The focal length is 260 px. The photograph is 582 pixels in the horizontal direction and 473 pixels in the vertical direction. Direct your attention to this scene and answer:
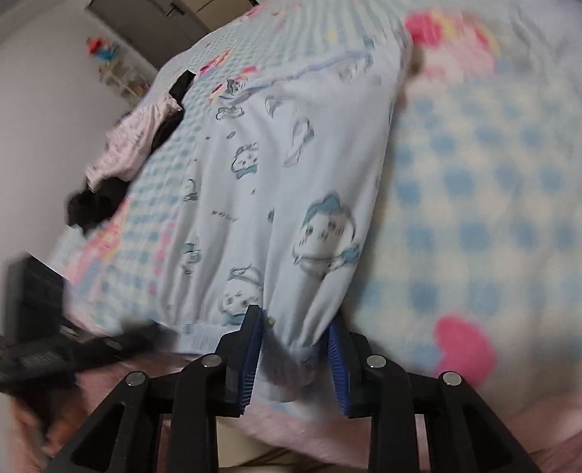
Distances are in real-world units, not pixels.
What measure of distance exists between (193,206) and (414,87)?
218 millimetres

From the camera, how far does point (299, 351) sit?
0.111 meters

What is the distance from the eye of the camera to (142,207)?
0.315 m

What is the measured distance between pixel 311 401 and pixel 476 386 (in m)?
0.084

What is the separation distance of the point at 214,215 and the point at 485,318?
0.194 meters

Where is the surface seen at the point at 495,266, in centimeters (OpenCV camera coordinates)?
(9.2, 1.2, 8.7)

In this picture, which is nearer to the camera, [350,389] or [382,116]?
[350,389]

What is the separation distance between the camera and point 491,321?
0.081m

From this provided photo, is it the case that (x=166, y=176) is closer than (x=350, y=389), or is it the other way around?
(x=350, y=389)

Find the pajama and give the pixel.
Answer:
(284, 176)

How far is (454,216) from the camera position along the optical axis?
0.107m

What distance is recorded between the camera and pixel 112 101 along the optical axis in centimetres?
178.8

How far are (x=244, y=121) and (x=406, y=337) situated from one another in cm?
23.5

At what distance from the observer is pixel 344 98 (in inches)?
6.72

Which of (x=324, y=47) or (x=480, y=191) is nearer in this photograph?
(x=480, y=191)

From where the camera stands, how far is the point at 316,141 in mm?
152

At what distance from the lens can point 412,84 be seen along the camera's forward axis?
16.4 cm

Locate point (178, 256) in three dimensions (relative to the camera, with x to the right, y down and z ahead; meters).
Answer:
(-0.098, 0.016, 0.208)
